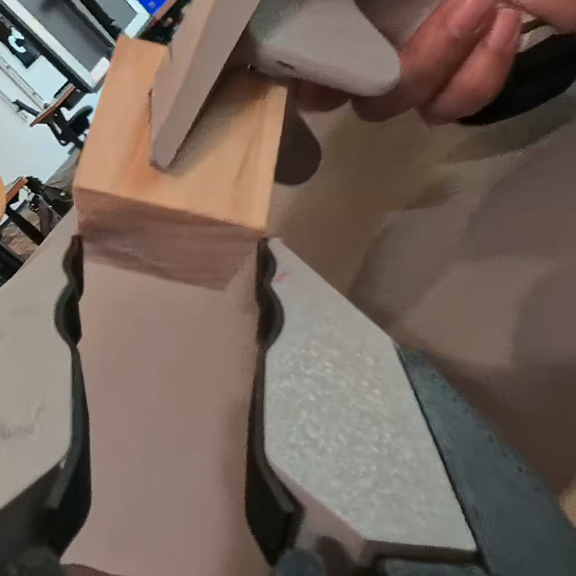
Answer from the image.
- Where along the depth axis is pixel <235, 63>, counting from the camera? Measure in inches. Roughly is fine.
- 5 in
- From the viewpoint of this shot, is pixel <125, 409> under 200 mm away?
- no
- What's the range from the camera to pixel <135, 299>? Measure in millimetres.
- 358 mm
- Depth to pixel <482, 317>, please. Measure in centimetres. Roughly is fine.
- 19 cm
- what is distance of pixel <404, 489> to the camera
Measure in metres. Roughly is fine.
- 0.07 m
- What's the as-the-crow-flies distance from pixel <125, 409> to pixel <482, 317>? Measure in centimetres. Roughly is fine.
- 18 cm
